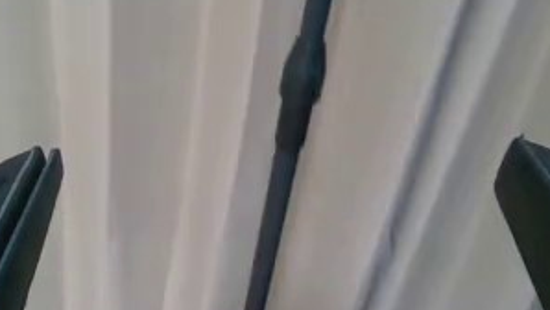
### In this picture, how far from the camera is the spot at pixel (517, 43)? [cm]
66.2cm

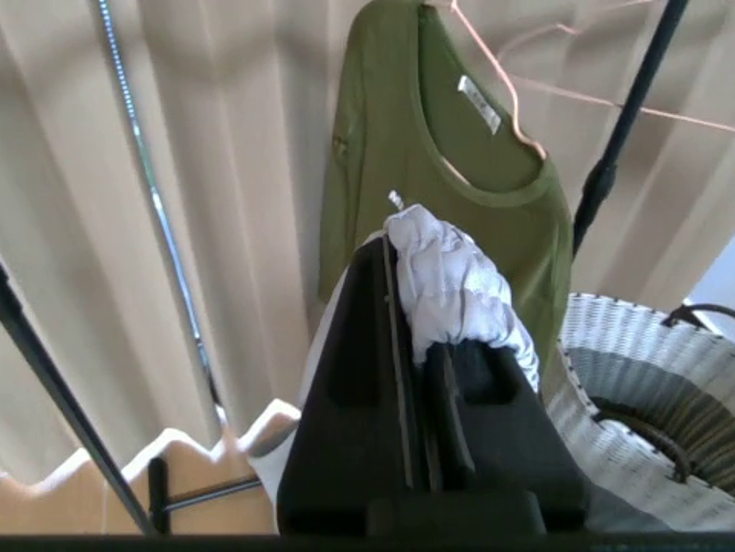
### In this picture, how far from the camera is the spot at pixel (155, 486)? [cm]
113.5cm

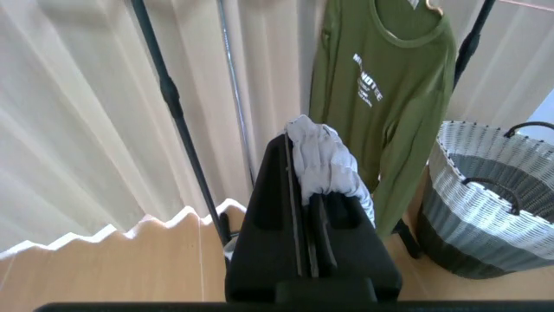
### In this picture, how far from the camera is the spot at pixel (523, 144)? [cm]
94.0cm

